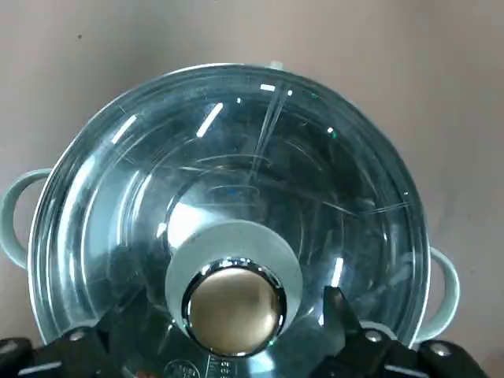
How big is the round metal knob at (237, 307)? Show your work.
Actual size ≈ 3.8 cm
Edges: (201, 344), (265, 280)
Size in pixels = √((265 − 201)² + (344 − 280)²) = 91 px
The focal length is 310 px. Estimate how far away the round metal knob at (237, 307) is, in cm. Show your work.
Depth = focal length × actual size / size in pixels = 310 × 3.8 / 91 = 12.9 cm
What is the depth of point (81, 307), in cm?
18.0
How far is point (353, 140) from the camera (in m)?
0.178
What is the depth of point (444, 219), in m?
0.330
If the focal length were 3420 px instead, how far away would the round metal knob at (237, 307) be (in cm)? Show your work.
Depth = focal length × actual size / size in pixels = 3420 × 3.8 / 91 = 142.8 cm
